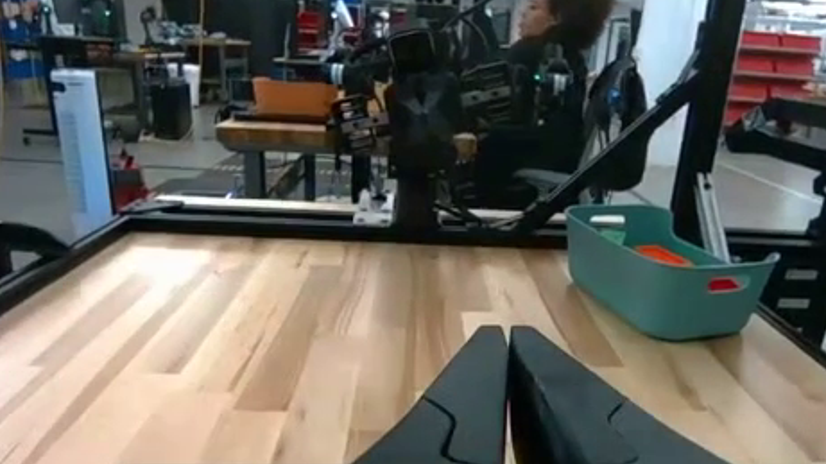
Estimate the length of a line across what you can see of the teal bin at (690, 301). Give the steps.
Physical size ≈ 19.7 cm
Edges: (569, 235), (750, 311)
Apparent size = √((750 - 569)² + (311 - 235)²) = 196 px
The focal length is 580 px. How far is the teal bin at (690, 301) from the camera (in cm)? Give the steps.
Distance = focal length · physical size / apparent size = 580 · 19.7 / 196 = 58.3 cm
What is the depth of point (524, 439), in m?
0.087
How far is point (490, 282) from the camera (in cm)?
65.8
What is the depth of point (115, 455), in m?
0.351
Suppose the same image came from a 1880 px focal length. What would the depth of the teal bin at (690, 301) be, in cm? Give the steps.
Distance = focal length · physical size / apparent size = 1880 · 19.7 / 196 = 189.0 cm
